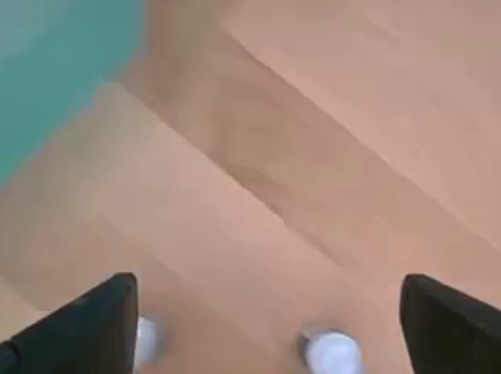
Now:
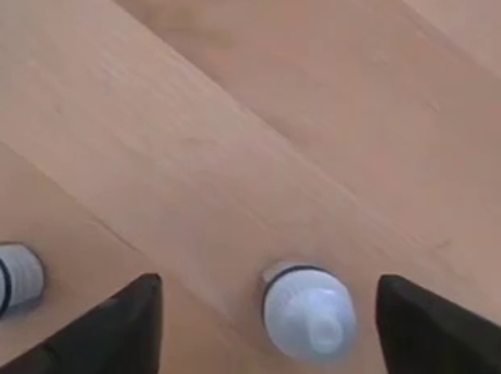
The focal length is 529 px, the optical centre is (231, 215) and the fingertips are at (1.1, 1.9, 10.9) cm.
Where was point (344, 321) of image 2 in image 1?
[359, 362]
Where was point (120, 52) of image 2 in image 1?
[215, 192]
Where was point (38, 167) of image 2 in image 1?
[157, 260]
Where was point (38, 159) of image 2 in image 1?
[158, 255]
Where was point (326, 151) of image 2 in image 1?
[344, 257]
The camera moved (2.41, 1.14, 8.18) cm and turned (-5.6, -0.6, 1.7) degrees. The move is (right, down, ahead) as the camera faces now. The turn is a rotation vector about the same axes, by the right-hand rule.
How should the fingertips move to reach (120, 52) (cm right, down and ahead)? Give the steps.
Same point in image 1: (215, 192)
Lens distortion: small
Without the rotation = (215, 192) rotated by (5.6, 0.6, -1.7) degrees = (219, 140)
Disparity in x = 219 − 120 = 99 px
Pixels from centre = 219 − 231 = -12 px
Depth = (focal length × move right − pixels from centre × move ahead) ÷ disparity = (529 × 2.41 − (-12) × 8.18) ÷ 99 = (1274.89 − (-98.16)) ÷ 99 = 1373.05 ÷ 99 = 13.9 cm
Right of the camera = (x − centre x) × depth ÷ focal length = (120 − 231) × 13.9 ÷ 529 = -2.9 cm
Down from the camera = (y − centre y) × depth ÷ focal length = (52 − 215) × 13.9 ÷ 529 = -4.3 cm
From the fingertips = (right, down, depth) − fingertips = (-2.9, -4.3, 13.9) − (1.1, 1.9, 10.9) = (-4.0, -6.2, 3.0) cm
Between the fingers? no
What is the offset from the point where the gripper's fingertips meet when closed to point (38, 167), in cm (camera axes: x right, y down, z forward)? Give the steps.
Same point in image 1: (157, 260)
Lens distortion: small
Without the rotation = (157, 260) rotated by (5.6, 0.6, -1.7) degrees = (164, 210)
Disparity in x = 164 − 38 = 126 px
Pixels from centre = 164 − 231 = -67 px
Depth = (focal length × move right − pixels from centre × move ahead) ÷ disparity = (529 × 2.41 − (-67) × 8.18) ÷ 126 = (1274.89 − (-548.06)) ÷ 126 = 1822.95 ÷ 126 = 14.5 cm
Right of the camera = (x − centre x) × depth ÷ focal length = (38 − 231) × 14.5 ÷ 529 = -5.3 cm
Down from the camera = (y − centre y) × depth ÷ focal length = (167 − 215) × 14.5 ÷ 529 = -1.3 cm
From the fingertips = (right, down, depth) − fingertips = (-5.3, -1.3, 14.5) − (1.1, 1.9, 10.9) = (-6.4, -3.2, 3.6) cm
Between the fingers? no
